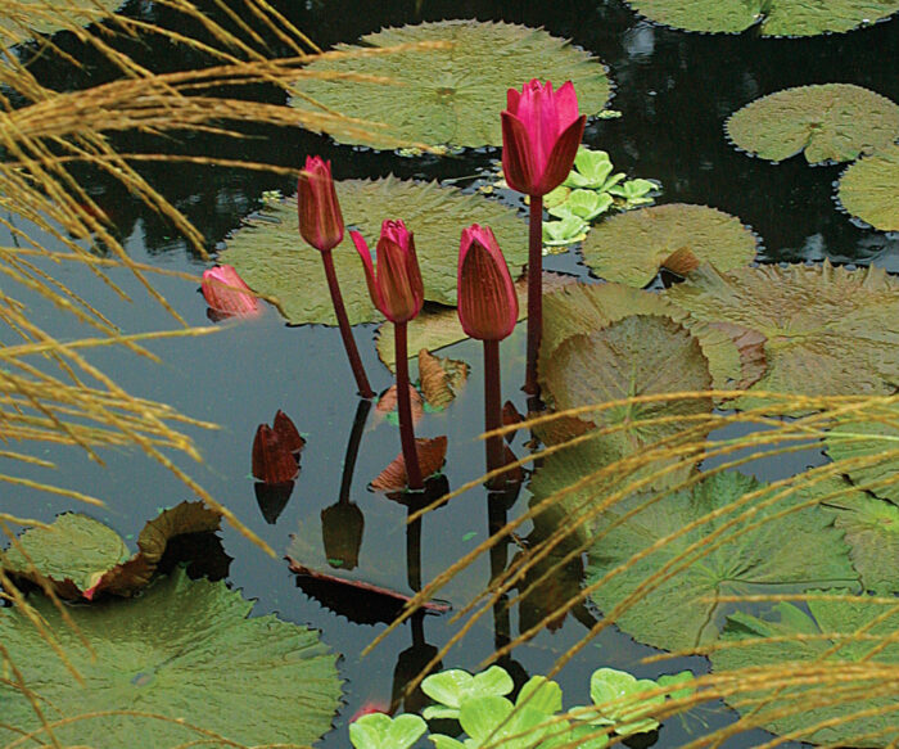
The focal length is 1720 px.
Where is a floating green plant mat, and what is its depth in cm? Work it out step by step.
Position in the image: (450, 80)
Edges: (290, 100), (604, 67)
Apparent size = sqrt((604 - 290)^2 + (100 - 67)^2) = 316 px
True size ≈ 40.6 cm
Distance = focal length * true size / apparent size = 1720 * 40.6 / 316 = 221.0 cm
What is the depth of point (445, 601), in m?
1.465
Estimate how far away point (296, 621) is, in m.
1.463
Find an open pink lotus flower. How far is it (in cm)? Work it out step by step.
Position in the image: (540, 136)
Edges: (529, 194), (550, 82)
Apparent size = sqrt((550 - 529)^2 + (194 - 82)^2) = 114 px
True size ≈ 10.1 cm
Distance = focal length * true size / apparent size = 1720 * 10.1 / 114 = 152.4 cm
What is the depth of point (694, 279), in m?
1.758
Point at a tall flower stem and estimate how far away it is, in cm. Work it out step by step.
Position in the image: (533, 293)
Edges: (531, 393), (538, 195)
Apparent size = sqrt((538 - 531)^2 + (393 - 195)^2) = 198 px
True size ≈ 18.4 cm
Distance = focal length * true size / apparent size = 1720 * 18.4 / 198 = 159.8 cm
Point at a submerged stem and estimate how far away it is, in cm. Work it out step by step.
Position in the image: (346, 328)
Edges: (324, 252), (366, 397)
Apparent size = sqrt((366 - 324)^2 + (397 - 252)^2) = 151 px
True size ≈ 14.8 cm
Distance = focal length * true size / apparent size = 1720 * 14.8 / 151 = 168.6 cm
